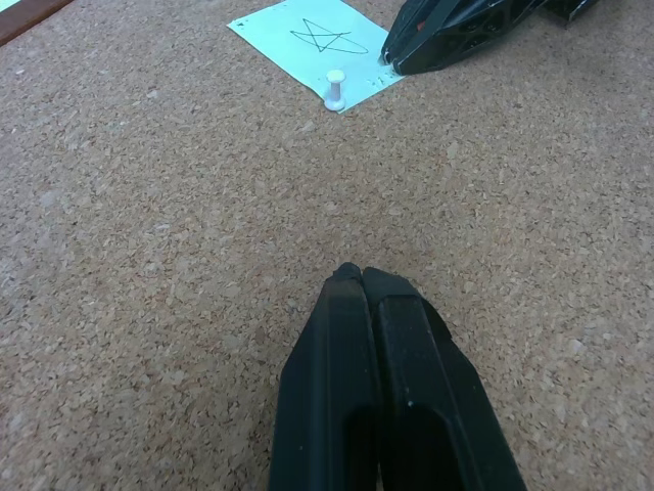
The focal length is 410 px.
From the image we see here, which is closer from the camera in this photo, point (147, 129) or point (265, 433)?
point (265, 433)

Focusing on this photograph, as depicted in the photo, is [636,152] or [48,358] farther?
[636,152]

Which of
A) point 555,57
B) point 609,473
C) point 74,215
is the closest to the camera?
point 609,473

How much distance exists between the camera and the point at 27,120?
14.5cm

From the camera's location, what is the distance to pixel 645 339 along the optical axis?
0.329 ft

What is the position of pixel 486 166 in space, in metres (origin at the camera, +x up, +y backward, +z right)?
(0.026, -0.131, 0.053)

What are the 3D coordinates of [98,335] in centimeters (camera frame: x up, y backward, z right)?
(-2.3, -10.2, -5.9)

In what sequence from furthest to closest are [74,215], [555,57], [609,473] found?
1. [555,57]
2. [74,215]
3. [609,473]

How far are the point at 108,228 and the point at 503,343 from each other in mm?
115

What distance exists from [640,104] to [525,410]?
128 mm

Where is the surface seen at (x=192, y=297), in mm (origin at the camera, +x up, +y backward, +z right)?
(-14, -107, -36)

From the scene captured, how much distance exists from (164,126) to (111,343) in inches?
3.13

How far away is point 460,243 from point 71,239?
0.374ft

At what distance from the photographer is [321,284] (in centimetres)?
10.9

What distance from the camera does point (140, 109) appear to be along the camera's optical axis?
147 mm

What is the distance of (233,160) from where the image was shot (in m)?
0.13

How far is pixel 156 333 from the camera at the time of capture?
102 millimetres

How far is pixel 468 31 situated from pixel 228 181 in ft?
0.35

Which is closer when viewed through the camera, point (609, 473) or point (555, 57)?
point (609, 473)

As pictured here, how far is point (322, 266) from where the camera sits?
0.11 metres

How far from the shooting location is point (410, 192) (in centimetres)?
12.5

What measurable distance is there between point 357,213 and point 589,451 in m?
0.08

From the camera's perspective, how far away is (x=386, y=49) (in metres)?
0.16
